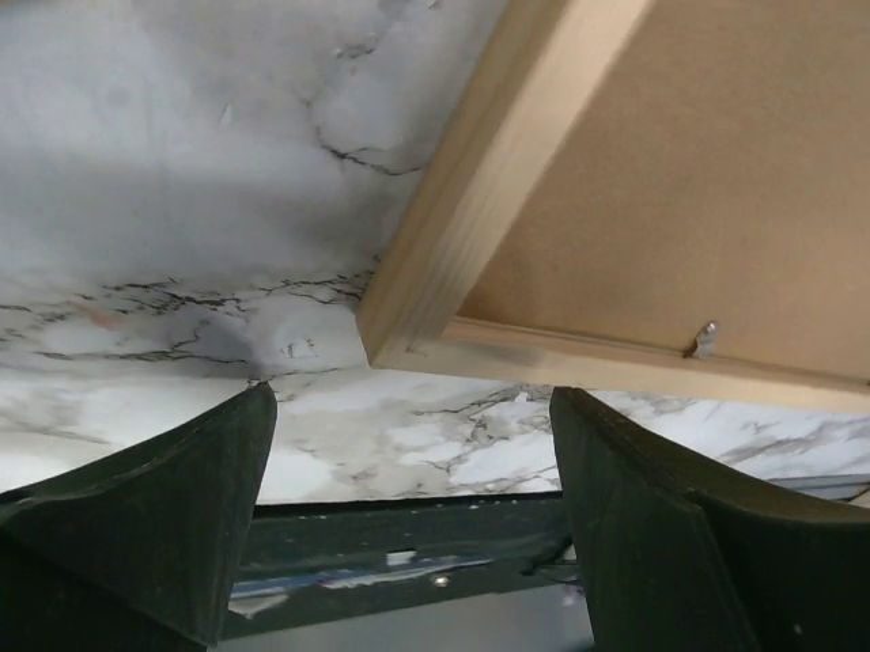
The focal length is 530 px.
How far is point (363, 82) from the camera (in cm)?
10.7
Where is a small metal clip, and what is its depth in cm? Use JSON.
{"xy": [702, 347], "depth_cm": 19.9}
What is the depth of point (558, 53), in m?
0.095
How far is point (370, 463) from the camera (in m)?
0.211
